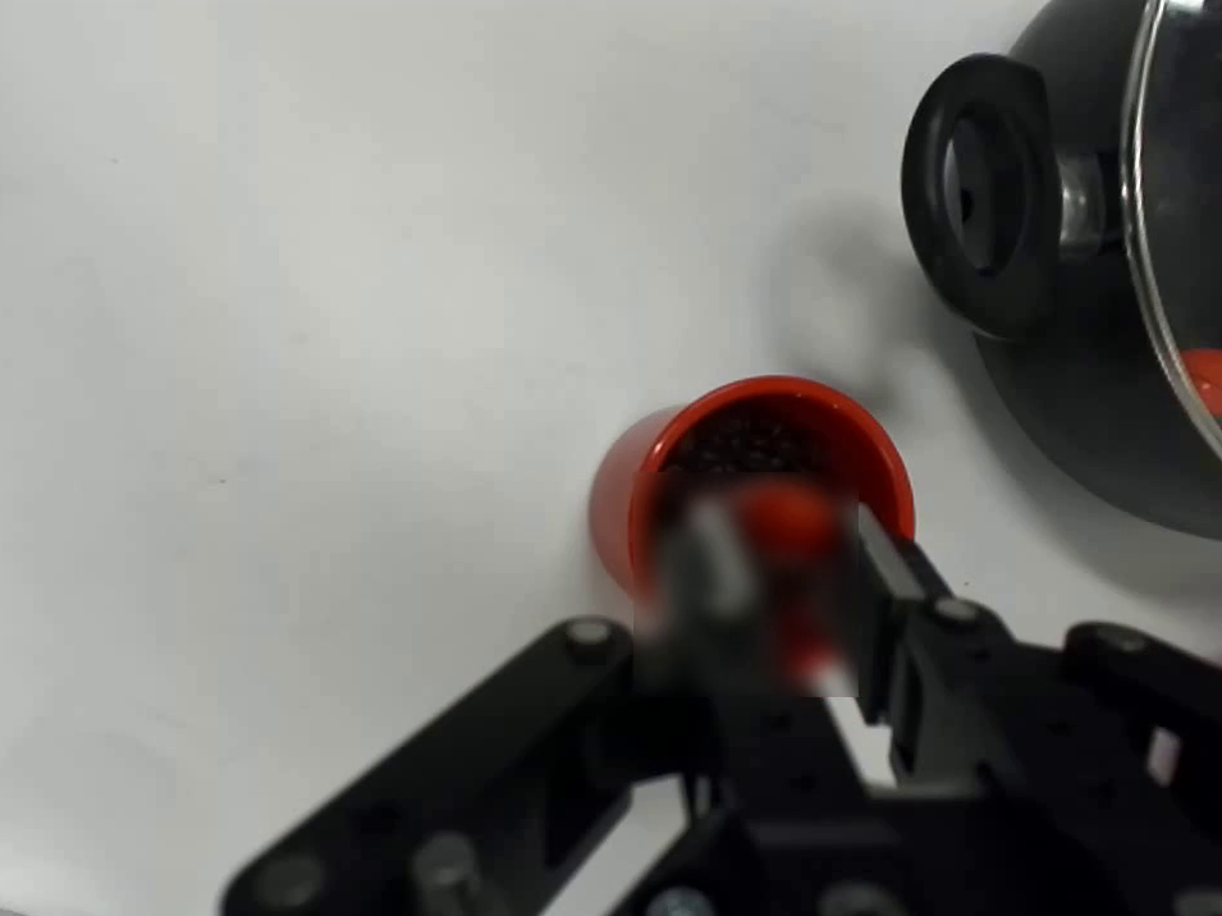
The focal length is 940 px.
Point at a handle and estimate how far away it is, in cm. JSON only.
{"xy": [984, 97], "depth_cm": 26.0}
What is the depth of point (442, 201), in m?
0.336
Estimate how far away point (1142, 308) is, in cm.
28.0
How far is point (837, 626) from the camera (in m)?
0.159
